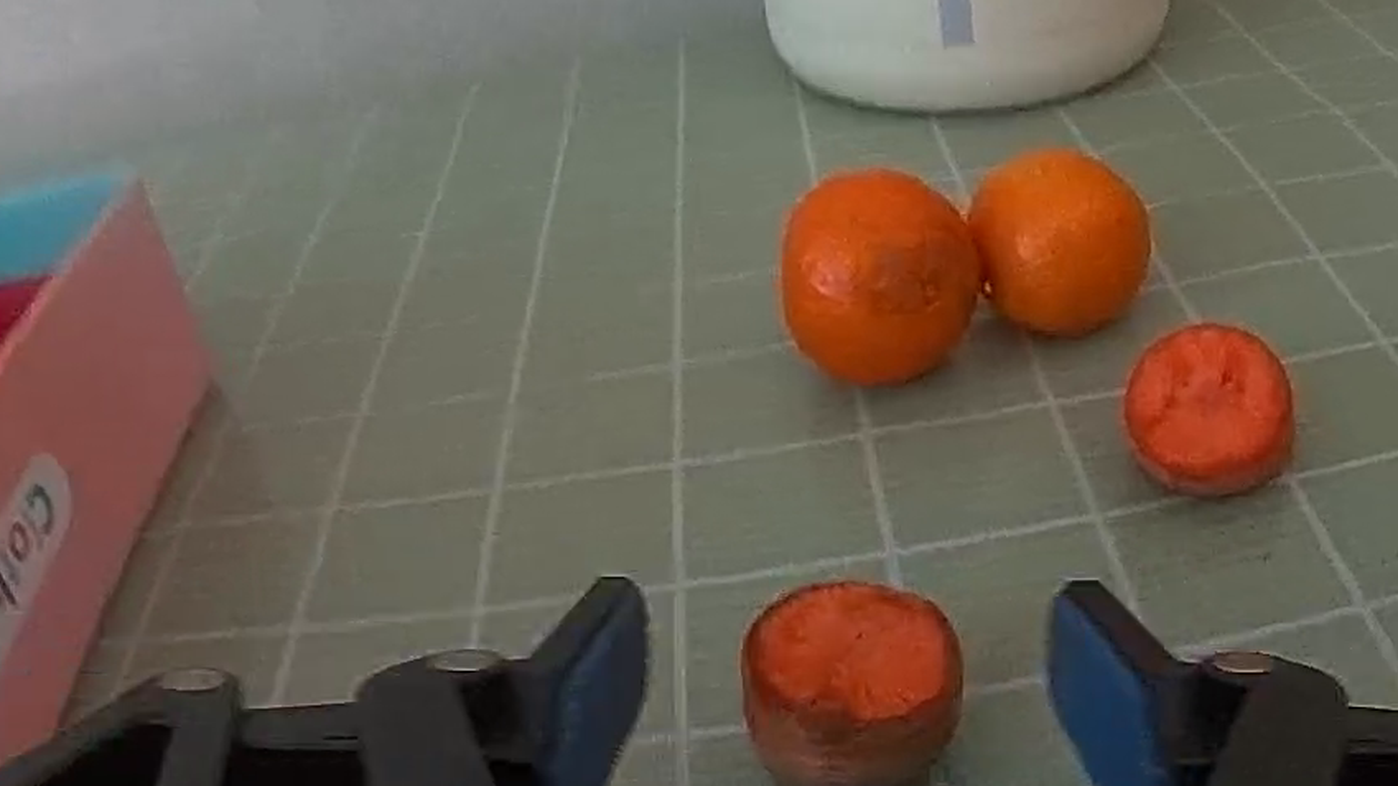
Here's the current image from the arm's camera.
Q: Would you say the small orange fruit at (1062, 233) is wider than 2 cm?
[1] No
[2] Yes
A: 2
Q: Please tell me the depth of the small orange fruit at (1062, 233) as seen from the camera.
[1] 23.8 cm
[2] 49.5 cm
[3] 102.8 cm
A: 1
